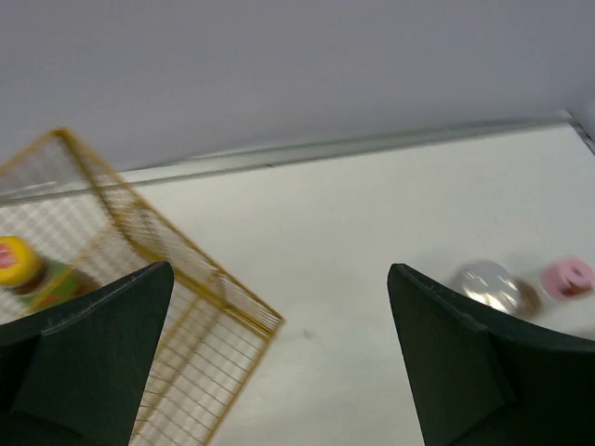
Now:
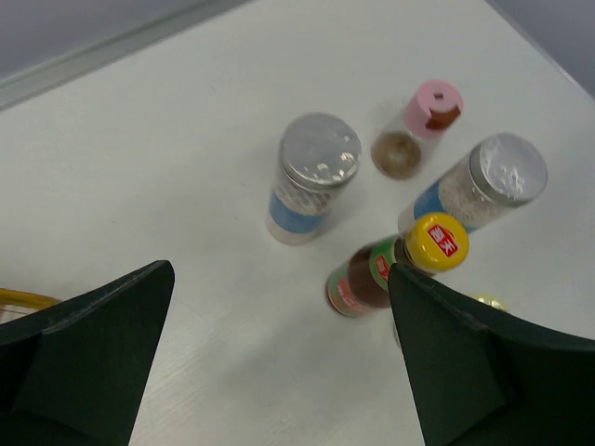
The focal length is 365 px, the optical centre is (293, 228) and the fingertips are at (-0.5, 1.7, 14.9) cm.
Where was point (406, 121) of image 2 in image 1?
[542, 280]
